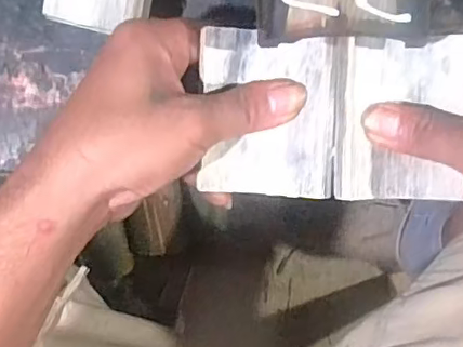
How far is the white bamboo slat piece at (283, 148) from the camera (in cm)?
31.0
